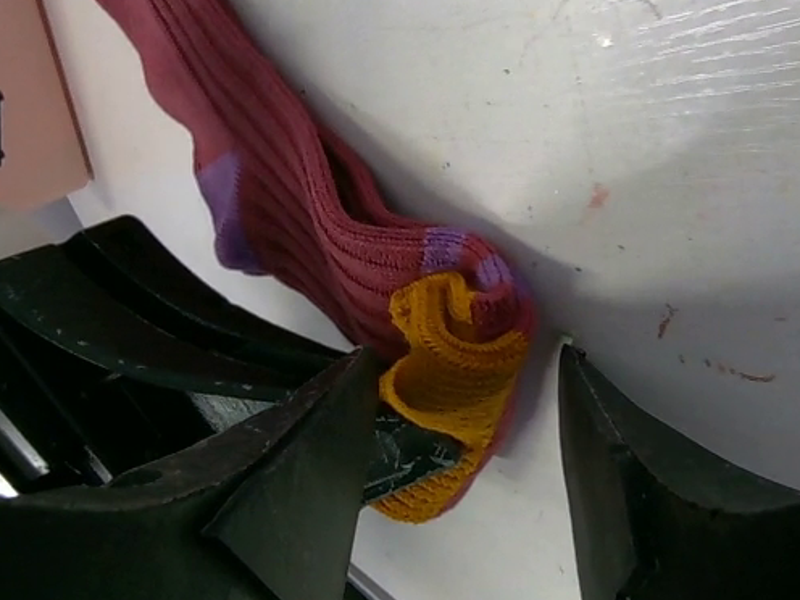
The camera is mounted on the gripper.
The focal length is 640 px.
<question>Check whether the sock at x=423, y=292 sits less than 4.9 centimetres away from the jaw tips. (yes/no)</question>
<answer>Yes.</answer>
